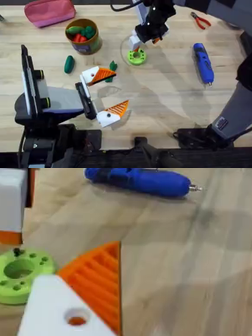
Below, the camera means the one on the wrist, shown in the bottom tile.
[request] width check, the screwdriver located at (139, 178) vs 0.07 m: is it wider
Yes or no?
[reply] No
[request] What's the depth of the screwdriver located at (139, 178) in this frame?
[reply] 0.584 m
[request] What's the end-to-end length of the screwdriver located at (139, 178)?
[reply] 0.229 m
